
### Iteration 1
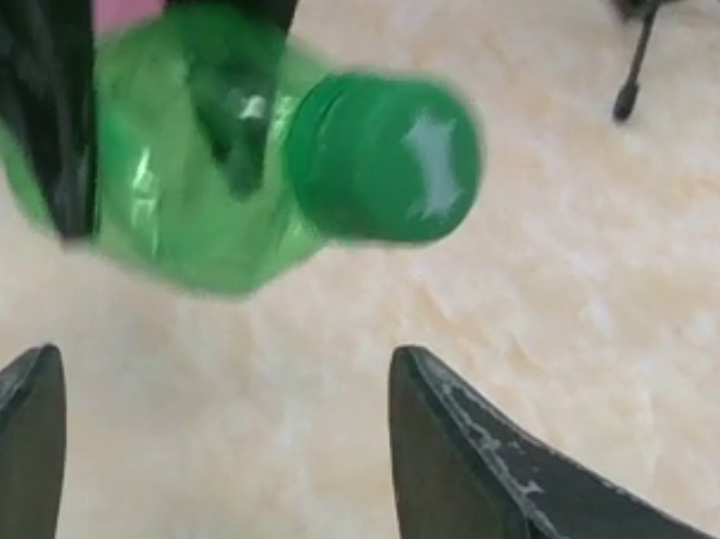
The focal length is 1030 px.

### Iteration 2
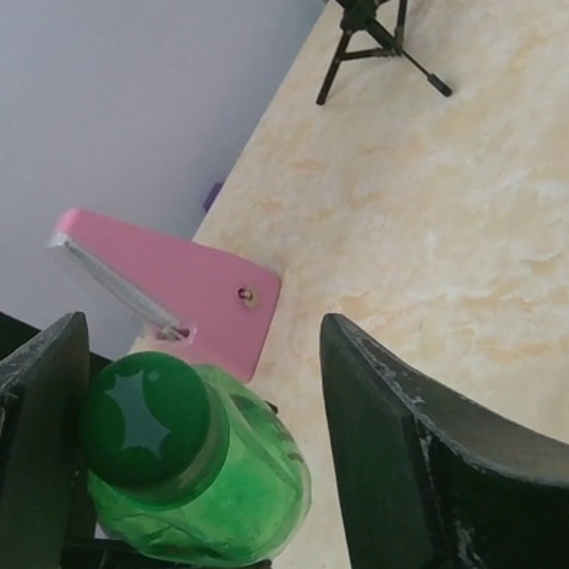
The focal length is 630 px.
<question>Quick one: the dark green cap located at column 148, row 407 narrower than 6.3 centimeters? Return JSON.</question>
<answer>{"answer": true}</answer>
